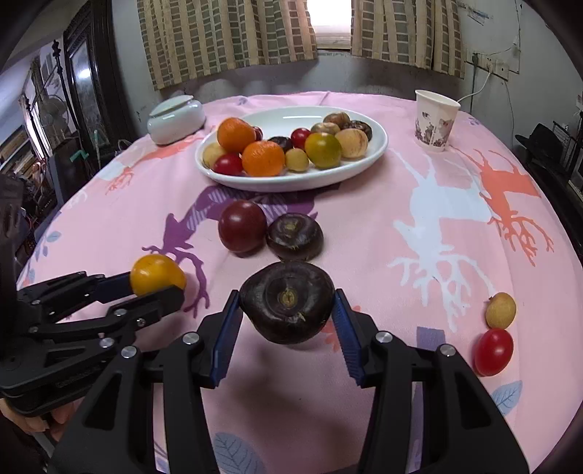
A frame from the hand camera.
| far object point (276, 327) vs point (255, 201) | Point (255, 201). |
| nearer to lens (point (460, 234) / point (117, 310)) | Point (117, 310). |
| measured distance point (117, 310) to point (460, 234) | 0.265 m. |
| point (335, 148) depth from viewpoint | 0.224 m. |
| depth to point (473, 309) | 0.119 m. |
